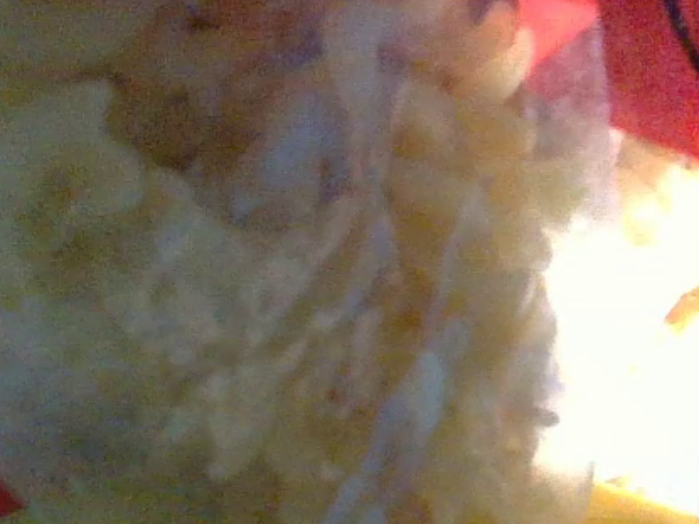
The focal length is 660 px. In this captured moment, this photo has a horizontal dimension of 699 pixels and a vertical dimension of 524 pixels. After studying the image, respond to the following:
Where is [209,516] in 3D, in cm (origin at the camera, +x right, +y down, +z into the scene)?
(-1.4, 2.5, 6.5)

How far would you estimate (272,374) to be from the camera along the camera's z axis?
6.5cm

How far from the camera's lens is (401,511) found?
0.206ft

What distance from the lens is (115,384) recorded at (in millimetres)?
64

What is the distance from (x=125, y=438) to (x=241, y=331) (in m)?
0.016

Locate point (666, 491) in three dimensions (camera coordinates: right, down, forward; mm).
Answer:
(62, 45, 130)

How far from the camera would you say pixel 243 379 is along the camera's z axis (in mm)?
64

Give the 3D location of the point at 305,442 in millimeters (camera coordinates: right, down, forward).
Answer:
(-4, 17, 64)

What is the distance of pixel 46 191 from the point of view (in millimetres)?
64

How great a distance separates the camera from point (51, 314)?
0.064 m

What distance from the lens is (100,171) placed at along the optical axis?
64 millimetres

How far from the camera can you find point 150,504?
0.065m

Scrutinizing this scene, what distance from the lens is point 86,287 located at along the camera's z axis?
0.064 meters
